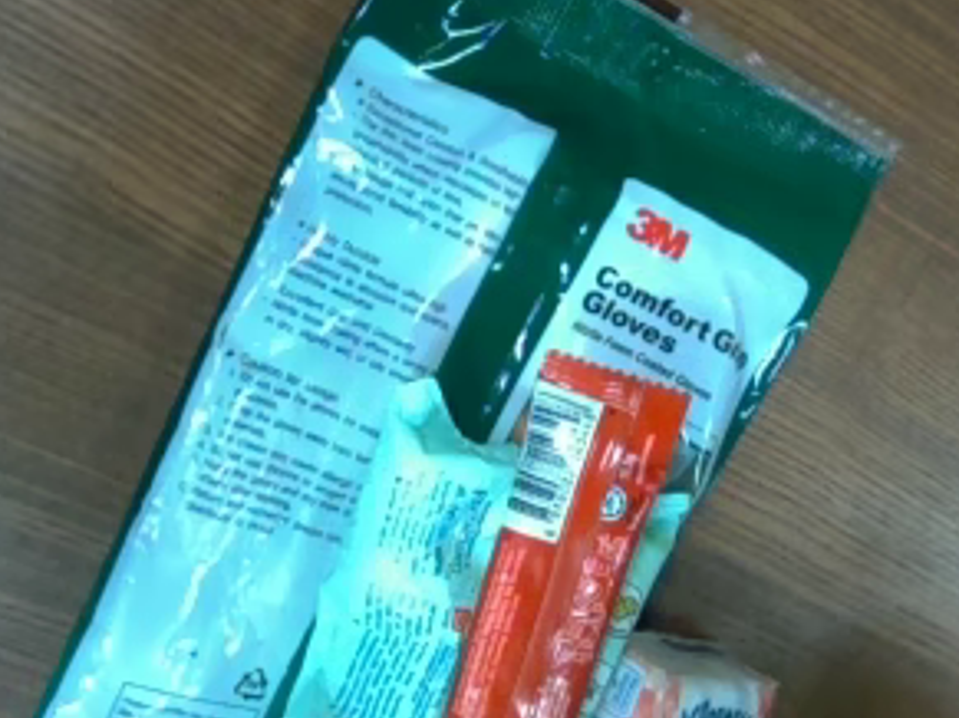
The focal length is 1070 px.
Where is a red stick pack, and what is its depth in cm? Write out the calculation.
Pixel: (604, 416)
Opposite edges: (475, 618), (594, 658)
Size in pixels = sqrt((594 - 475)**2 + (658 - 618)**2) = 126 px
Real size ~ 2.7 cm
Distance = focal length * real size / size in pixels = 1070 * 2.7 / 126 = 22.9 cm
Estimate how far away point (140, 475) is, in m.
0.256
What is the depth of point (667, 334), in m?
0.266
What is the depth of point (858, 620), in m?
0.312
